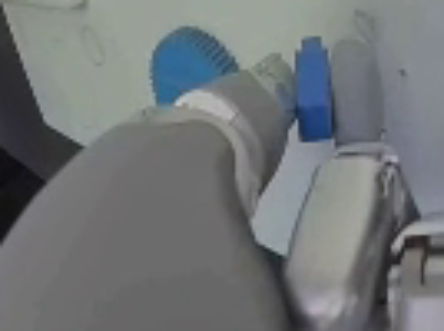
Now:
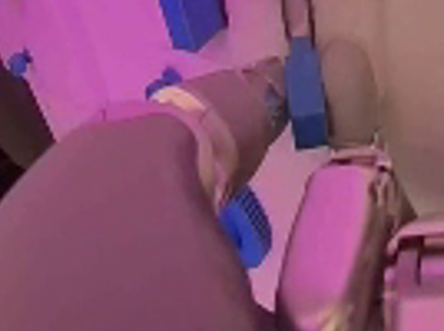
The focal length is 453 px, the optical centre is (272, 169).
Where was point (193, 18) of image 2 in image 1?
out of view
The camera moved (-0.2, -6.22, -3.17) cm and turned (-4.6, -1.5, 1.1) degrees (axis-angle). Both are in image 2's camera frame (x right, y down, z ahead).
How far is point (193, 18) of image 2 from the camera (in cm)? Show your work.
Match in image 1: out of view, so can't triangulate
Estimated depth ≈ 14.7 cm
